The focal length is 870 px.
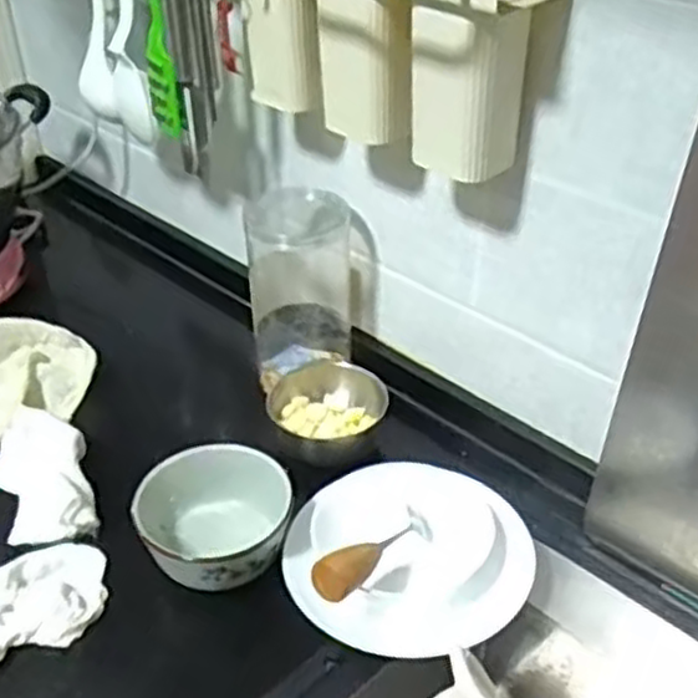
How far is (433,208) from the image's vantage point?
2.533 feet

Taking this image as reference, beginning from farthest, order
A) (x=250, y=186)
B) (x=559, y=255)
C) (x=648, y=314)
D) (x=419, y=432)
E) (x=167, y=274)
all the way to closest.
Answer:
(x=167, y=274), (x=250, y=186), (x=419, y=432), (x=559, y=255), (x=648, y=314)

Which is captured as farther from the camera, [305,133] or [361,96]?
[305,133]

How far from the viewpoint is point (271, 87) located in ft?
2.537

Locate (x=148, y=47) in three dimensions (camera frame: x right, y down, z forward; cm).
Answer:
(-18.2, -27.3, 80.3)

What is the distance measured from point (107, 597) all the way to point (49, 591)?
0.147 feet

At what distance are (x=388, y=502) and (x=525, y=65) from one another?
1.160 feet

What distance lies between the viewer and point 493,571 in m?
0.682

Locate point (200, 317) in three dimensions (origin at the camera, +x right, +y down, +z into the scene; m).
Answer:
(-0.197, -0.041, 1.167)

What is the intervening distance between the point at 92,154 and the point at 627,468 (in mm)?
785

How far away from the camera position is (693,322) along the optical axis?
23.85 inches

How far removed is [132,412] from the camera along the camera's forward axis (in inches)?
47.79

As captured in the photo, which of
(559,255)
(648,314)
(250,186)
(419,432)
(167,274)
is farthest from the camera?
(167,274)

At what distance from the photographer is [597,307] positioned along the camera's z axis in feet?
2.262

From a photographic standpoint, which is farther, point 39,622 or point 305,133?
point 305,133

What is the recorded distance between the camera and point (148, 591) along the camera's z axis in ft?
2.317

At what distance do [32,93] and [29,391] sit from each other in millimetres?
371

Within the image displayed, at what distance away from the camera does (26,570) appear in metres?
0.699

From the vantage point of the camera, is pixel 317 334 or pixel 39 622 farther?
pixel 317 334

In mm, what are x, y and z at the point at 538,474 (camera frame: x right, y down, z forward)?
(178, 118, 817)

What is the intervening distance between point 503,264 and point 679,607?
311 millimetres

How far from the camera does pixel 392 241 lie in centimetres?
83.5

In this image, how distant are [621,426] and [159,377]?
70.4 cm
